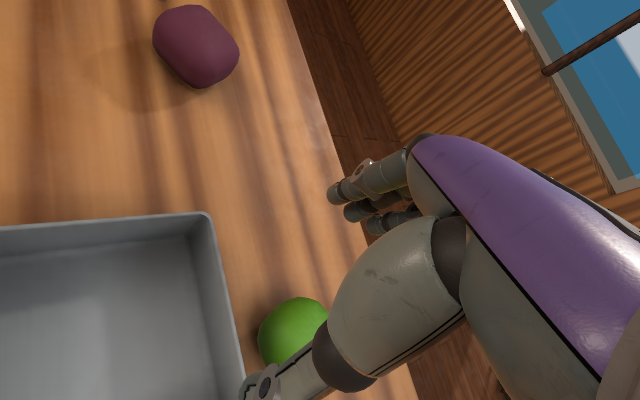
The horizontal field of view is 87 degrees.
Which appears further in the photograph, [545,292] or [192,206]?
[192,206]

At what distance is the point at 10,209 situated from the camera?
8.04 inches

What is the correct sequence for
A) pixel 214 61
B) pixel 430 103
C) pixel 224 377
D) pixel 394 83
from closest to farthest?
pixel 224 377 < pixel 214 61 < pixel 430 103 < pixel 394 83

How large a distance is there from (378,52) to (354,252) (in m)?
2.293

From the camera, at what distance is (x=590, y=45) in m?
1.437

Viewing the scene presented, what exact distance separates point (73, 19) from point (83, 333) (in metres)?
0.245

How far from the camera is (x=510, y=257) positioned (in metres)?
0.063

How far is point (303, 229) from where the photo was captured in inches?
13.03

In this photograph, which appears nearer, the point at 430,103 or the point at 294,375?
the point at 294,375

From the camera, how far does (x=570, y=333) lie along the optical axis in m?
0.050

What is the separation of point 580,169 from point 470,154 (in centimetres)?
182.0

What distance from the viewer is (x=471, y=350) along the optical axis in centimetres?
185.0

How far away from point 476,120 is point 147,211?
76.39 inches

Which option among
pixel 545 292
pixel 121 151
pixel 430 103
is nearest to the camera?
pixel 545 292

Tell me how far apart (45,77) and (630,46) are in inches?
95.98

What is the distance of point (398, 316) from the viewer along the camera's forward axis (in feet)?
0.266

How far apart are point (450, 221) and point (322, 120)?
346 millimetres

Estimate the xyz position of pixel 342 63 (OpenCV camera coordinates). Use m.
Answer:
(0.146, -0.888, 2.190)

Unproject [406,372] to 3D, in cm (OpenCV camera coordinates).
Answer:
(8.7, 17.4, 33.9)

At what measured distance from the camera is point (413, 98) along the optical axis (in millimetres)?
2153

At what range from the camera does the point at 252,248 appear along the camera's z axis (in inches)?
11.43

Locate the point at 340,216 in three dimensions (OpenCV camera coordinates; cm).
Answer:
(2.2, 1.8, 36.8)

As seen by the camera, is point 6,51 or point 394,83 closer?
point 6,51
